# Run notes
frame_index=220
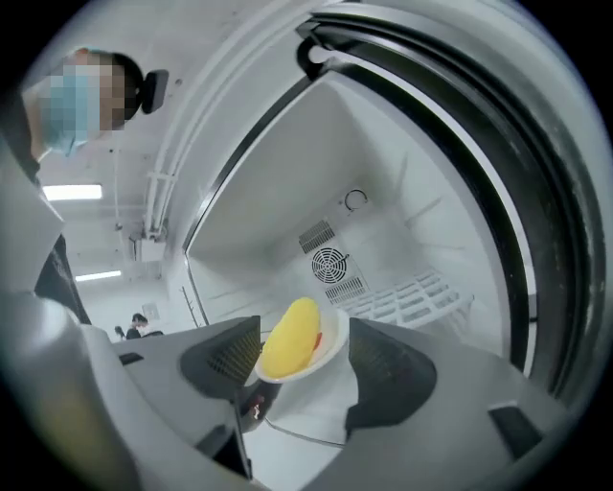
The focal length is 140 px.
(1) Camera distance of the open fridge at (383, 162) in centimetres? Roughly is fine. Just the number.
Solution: 14
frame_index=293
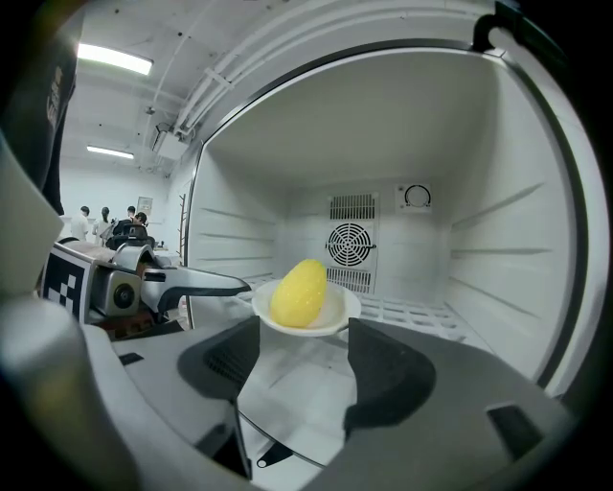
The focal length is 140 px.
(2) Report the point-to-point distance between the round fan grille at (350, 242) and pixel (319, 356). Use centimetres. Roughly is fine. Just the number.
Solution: 26
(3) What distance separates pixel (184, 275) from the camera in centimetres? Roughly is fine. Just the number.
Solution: 11
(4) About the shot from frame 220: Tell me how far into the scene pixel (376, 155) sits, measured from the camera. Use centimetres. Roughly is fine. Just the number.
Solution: 14
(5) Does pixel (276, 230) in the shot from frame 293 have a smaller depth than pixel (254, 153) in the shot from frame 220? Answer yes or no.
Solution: no
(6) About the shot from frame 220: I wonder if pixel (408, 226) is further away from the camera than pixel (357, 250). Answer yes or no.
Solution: no
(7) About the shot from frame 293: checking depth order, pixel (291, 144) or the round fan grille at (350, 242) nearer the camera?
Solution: pixel (291, 144)
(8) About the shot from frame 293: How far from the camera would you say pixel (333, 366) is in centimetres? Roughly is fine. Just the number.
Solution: 24
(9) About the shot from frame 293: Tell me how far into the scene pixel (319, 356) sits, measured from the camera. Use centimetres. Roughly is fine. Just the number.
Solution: 27
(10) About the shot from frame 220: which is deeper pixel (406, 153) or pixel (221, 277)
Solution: pixel (221, 277)
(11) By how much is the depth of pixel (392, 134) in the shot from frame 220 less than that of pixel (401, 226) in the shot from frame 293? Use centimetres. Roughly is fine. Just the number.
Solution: 14
